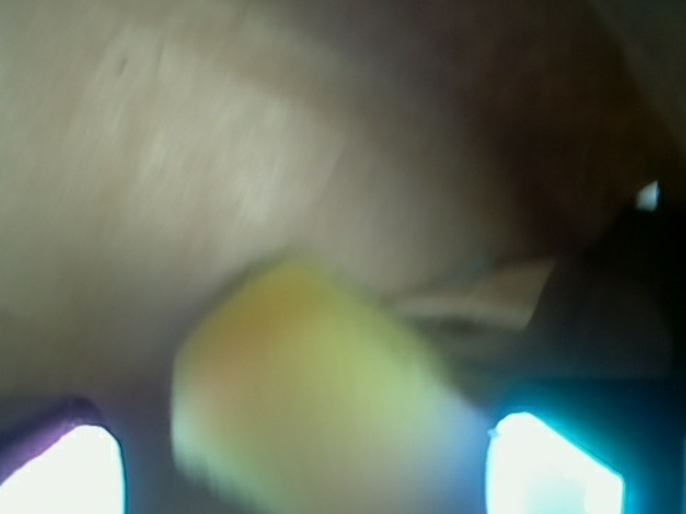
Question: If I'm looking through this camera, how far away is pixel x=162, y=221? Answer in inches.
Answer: 3.5

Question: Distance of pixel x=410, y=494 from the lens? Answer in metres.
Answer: 0.092

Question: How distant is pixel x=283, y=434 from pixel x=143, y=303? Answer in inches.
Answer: 1.4

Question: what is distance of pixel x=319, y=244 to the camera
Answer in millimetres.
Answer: 97

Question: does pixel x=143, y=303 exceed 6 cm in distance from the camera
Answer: Yes

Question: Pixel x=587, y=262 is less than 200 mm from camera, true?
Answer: Yes

